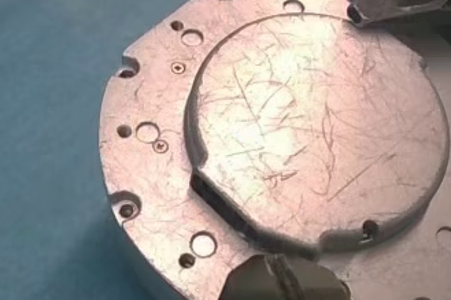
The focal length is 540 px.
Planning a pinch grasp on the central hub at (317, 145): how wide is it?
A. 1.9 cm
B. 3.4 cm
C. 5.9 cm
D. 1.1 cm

C. 5.9 cm

